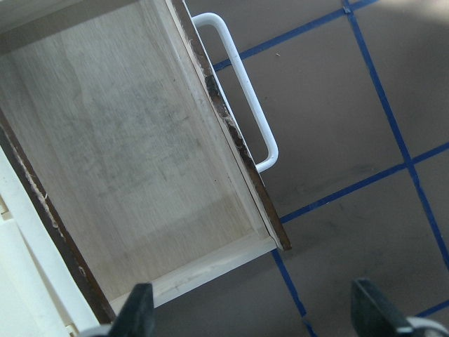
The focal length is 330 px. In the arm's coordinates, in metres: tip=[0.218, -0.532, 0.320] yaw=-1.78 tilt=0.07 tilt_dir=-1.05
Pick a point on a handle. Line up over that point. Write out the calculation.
Handle: pixel (205, 19)
Going straight down, the gripper lands at: (229, 211)
Error right in the image ≈ -0.021 m
Error up in the image ≈ 0.191 m
Image right, in the arm's axes = (cos(yaw), sin(yaw)) = (cos(-1.78), sin(-1.78)) = (-0.208, -0.978)
Image up, in the arm's axes = (-sin(yaw), cos(yaw)) = (0.978, -0.208)
Move = error right * image right + error up * image up = -0.021 * (-0.208, -0.978) + 0.191 * (0.978, -0.208) = (0.191, -0.019) m
Goal = tip + move = (0.218, -0.532) + (0.191, -0.019) = (0.409, -0.551) m
Distance to move = sqrt(0.191^2 + (-0.019)^2) = 0.192 m
Lined up before the move (within 0.02 m)? 0.192 >= 0.02, so no
